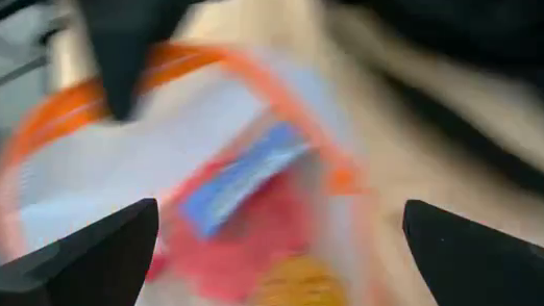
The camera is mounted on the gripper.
Question: Need depth of the spot at (403, 185) from the camera. Use meters. No need to be exact.
Answer: 0.28 m

Question: closest to cam between the spot at (416, 221) and the spot at (348, 180)?
Answer: the spot at (416, 221)

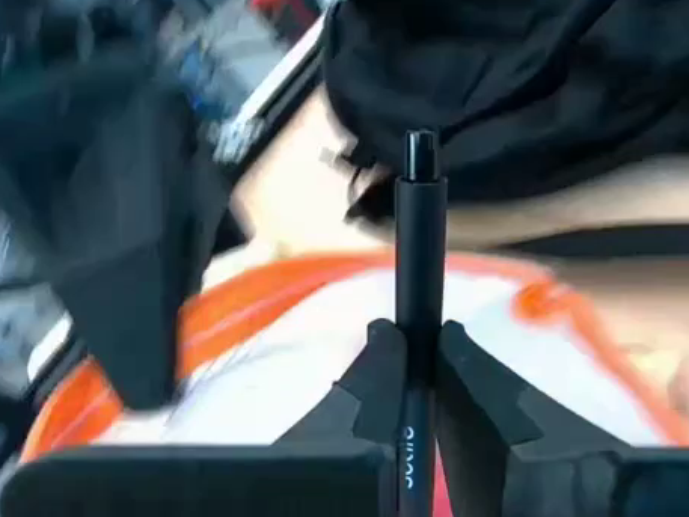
Question: Need depth of the spot at (383, 184) from the camera. Use meters. No need to be exact.
Answer: 0.40 m

Question: closest to cam between the spot at (549, 255) and the spot at (258, 118)?
Answer: the spot at (549, 255)

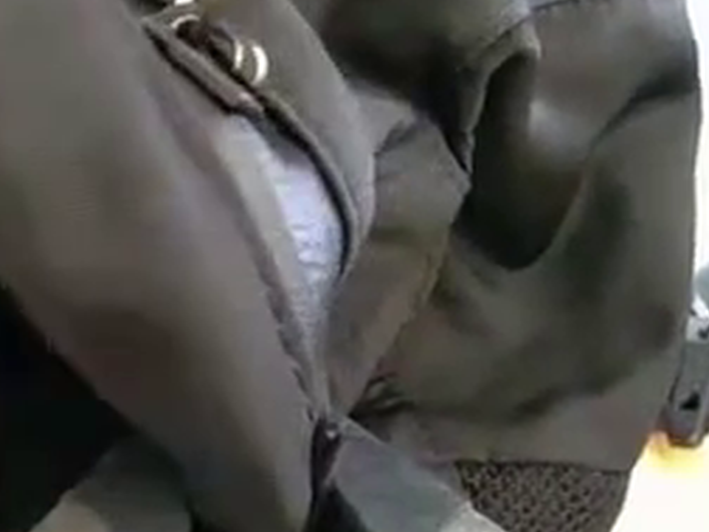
Question: Need depth of the spot at (226, 212) from the camera. Use meters. No need to be exact.
Answer: 0.08 m

Question: closest to cam between the spot at (113, 139) and the spot at (468, 353)?
Answer: the spot at (113, 139)

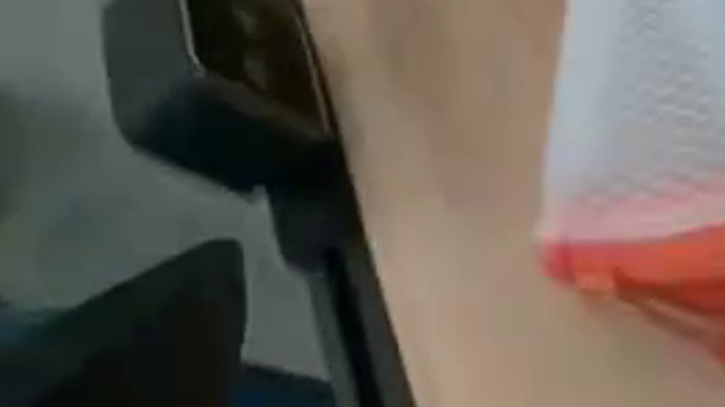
Question: Need depth of the spot at (402, 355) from the camera. Use meters. No need to be exact.
Answer: 0.20 m

Question: closest to cam between the spot at (76, 20) and the spot at (568, 264)?
Answer: the spot at (568, 264)

